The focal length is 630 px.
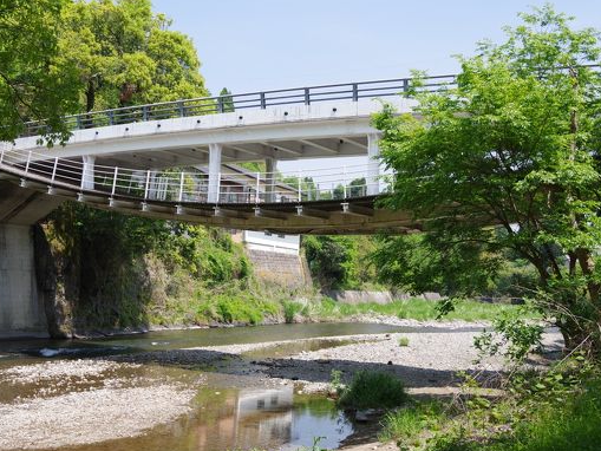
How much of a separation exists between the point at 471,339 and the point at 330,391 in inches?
602

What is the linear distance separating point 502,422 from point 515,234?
5.32 m

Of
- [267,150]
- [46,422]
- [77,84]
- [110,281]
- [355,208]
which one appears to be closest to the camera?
[77,84]

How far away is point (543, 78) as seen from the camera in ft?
39.6

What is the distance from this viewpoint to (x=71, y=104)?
716 centimetres

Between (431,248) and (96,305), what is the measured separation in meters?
19.1

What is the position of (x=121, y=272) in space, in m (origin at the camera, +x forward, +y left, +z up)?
(29.08, 8.44, -2.19)

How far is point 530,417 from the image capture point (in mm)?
6312

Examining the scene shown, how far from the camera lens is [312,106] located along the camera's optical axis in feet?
64.2

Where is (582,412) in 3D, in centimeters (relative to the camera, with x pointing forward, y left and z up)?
(541, -238, -158)

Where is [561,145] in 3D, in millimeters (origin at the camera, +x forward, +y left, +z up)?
(10557, -4292, 1312)

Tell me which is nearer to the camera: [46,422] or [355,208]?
[46,422]

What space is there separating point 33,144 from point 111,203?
8815 millimetres

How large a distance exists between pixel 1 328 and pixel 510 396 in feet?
72.9

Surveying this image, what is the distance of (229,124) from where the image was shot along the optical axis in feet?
68.2

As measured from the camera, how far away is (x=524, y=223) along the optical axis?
38.3ft

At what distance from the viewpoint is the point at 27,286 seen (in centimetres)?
2571

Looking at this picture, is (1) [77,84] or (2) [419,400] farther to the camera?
(2) [419,400]

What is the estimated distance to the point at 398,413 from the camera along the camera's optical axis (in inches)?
376

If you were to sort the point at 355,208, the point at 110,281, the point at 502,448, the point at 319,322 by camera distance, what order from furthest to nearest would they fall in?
the point at 319,322 → the point at 110,281 → the point at 355,208 → the point at 502,448

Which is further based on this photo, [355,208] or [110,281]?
[110,281]

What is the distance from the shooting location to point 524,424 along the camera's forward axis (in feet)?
19.1

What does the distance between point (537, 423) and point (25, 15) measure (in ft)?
21.8
